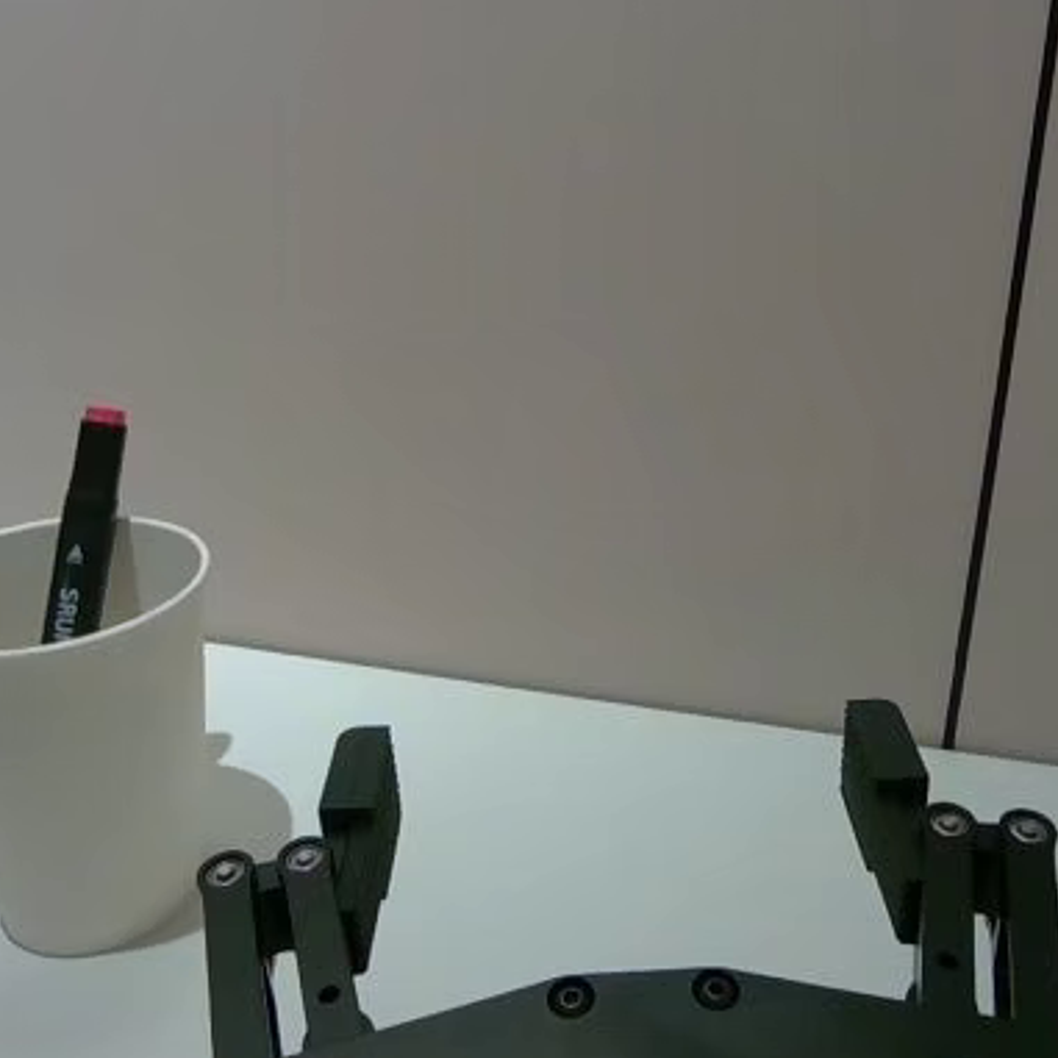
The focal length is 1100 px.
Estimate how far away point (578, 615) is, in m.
0.45
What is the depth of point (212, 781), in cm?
40.9
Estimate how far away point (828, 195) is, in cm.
36.6
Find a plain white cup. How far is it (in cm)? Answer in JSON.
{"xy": [65, 740], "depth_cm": 29.7}
